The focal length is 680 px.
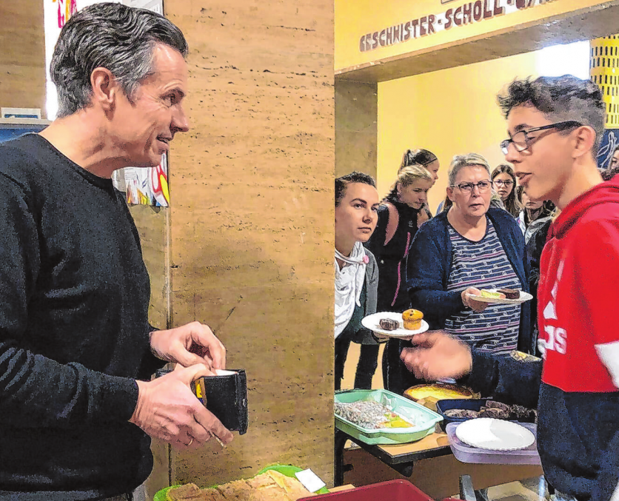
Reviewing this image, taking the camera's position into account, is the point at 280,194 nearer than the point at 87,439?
No

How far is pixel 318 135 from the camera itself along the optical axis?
227 centimetres

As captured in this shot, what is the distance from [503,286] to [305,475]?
1454 millimetres

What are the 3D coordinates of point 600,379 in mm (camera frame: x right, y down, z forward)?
(578, 256, 1327)

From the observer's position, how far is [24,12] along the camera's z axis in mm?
7807

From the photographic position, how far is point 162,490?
2.05m

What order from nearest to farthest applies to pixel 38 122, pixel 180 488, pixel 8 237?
1. pixel 8 237
2. pixel 180 488
3. pixel 38 122

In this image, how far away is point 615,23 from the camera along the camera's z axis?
4.81m

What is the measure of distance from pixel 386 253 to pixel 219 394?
338 cm

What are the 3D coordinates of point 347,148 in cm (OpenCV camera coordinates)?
(46, -123, 822)

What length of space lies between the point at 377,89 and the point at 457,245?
554cm

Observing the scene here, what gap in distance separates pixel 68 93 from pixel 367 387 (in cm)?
340

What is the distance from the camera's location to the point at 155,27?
56.9 inches

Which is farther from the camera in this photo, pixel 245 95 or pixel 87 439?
pixel 245 95

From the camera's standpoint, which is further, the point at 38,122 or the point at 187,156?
the point at 38,122

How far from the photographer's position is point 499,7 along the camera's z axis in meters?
5.66

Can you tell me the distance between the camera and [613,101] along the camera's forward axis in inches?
298

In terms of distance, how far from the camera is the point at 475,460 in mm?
2166

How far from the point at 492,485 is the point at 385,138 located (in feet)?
20.5

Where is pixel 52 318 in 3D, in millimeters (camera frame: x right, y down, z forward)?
(-486, 129, 1324)

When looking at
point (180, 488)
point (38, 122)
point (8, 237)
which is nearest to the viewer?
point (8, 237)

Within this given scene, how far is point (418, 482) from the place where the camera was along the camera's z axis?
8.68 feet

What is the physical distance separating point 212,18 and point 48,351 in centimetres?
119
